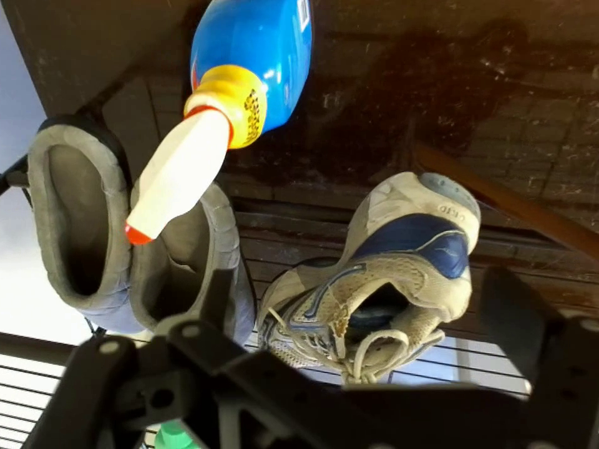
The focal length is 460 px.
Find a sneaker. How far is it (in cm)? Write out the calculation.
Position in the image: (355, 310)
Edges: (344, 248), (433, 344)
Size in the image = √((433 - 344)² + (344 - 248)²) = 131 px
True size ≈ 10.4 cm
Depth = focal length × true size / size in the image = 460 × 10.4 / 131 = 36.5 cm
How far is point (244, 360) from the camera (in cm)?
9.5
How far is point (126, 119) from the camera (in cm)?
56.4
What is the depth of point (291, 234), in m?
0.631
